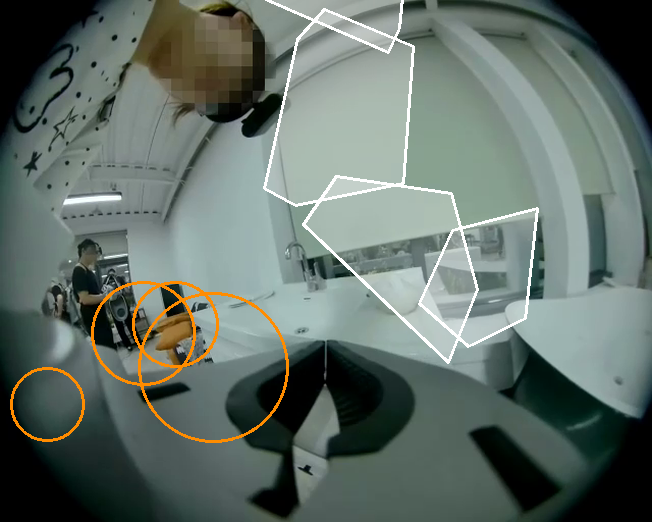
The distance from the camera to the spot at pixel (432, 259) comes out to 4.5 ft.
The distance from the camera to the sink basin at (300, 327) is 2.1 ft.
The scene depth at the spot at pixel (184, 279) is 6.9 ft.
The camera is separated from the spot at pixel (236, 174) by 3.5 ft.
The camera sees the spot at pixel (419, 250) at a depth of 2.5 ft.
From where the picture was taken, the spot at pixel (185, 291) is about 7.1 ft away.
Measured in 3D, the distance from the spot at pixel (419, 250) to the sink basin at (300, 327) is 2.4 ft.
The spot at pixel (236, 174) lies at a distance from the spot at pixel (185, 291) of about 8.0 ft.
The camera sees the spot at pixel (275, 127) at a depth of 3.4 ft.
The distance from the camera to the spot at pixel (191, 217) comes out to 5.4 ft.
